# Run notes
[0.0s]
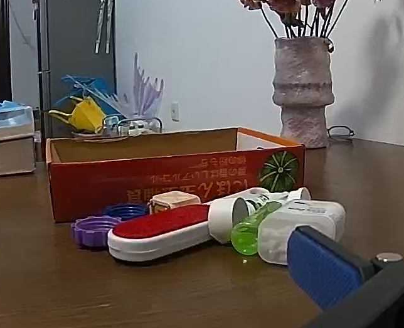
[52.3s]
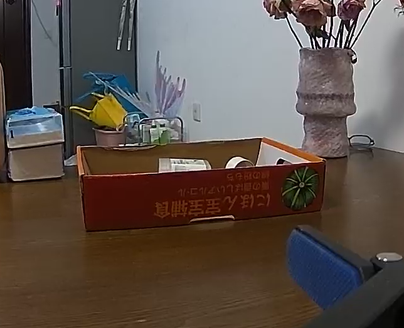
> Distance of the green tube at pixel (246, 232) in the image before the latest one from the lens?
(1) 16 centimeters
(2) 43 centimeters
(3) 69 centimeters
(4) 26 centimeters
(2)
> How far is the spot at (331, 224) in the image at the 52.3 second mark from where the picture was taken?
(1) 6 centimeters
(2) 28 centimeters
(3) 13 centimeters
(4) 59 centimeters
(4)
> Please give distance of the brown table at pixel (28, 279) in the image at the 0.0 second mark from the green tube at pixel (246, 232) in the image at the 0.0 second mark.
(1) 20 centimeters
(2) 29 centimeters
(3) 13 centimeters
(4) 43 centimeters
(1)
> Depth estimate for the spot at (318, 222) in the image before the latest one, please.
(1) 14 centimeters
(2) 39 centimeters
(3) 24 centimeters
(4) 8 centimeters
(2)
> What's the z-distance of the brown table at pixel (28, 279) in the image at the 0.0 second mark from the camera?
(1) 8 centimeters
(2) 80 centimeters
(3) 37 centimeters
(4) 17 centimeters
(3)
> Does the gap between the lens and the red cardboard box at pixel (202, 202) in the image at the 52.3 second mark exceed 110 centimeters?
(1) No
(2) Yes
(1)
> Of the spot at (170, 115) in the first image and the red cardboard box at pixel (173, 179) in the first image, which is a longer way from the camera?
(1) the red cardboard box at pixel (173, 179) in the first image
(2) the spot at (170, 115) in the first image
(2)
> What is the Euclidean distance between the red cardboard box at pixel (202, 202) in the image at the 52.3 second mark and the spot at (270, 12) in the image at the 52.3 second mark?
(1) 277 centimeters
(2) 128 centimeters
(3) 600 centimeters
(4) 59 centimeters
(4)
